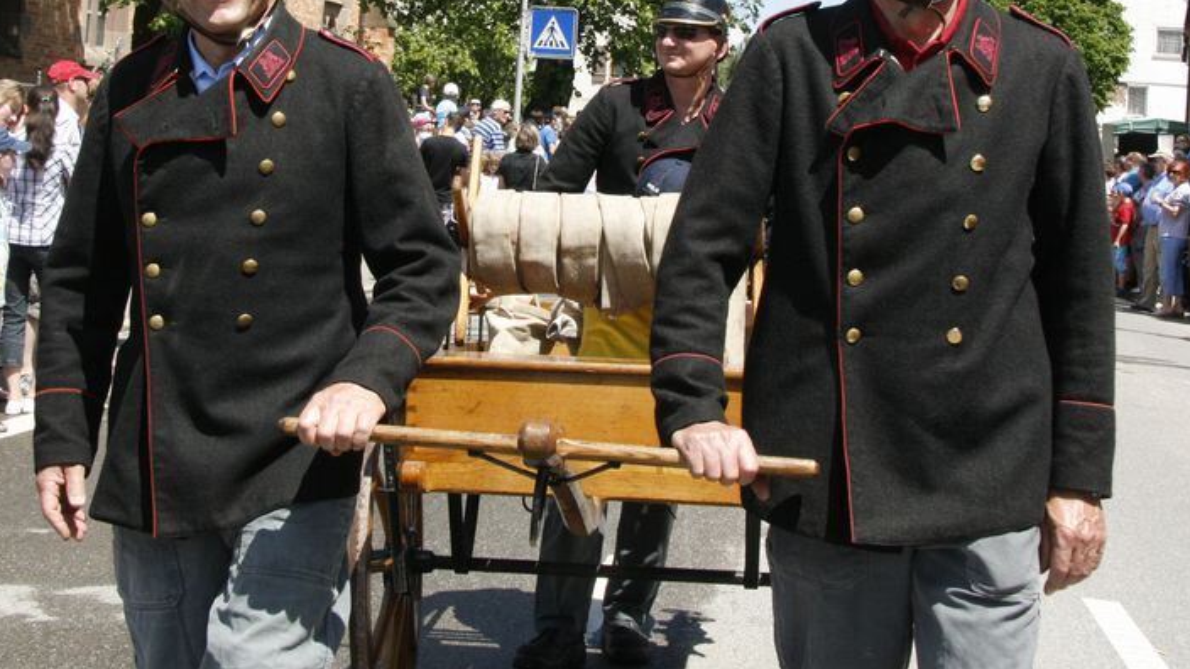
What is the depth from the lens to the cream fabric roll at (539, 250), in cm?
518.8
